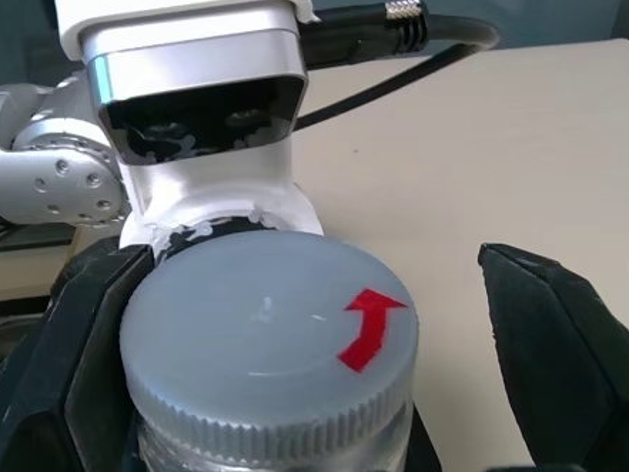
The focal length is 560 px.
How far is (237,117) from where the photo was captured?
126 millimetres

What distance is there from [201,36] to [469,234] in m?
0.313

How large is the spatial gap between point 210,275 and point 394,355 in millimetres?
35

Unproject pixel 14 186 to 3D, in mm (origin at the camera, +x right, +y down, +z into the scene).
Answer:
(-108, -18, 194)

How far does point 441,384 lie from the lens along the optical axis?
292 millimetres

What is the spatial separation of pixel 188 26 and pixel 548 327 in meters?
0.090

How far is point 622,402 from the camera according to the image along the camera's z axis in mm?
78

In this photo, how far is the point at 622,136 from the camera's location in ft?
1.693

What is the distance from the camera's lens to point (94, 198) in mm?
195

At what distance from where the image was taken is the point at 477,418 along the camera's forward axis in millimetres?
276

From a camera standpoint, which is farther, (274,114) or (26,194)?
(26,194)

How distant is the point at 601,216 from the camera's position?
0.412 meters

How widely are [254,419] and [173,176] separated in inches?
3.32

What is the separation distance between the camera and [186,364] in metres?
0.083

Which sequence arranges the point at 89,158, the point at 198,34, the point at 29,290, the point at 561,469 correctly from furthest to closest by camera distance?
1. the point at 29,290
2. the point at 89,158
3. the point at 198,34
4. the point at 561,469

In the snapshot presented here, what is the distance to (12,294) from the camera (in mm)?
1294

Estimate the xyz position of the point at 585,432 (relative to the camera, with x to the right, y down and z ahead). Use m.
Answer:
(0.039, 0.029, 0.085)

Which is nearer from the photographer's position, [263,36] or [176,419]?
[176,419]

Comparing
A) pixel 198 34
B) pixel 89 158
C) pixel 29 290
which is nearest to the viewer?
pixel 198 34

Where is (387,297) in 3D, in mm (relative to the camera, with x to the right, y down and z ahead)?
(12, 10, 95)

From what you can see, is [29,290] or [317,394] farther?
[29,290]

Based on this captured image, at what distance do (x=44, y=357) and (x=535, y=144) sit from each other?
0.497 metres
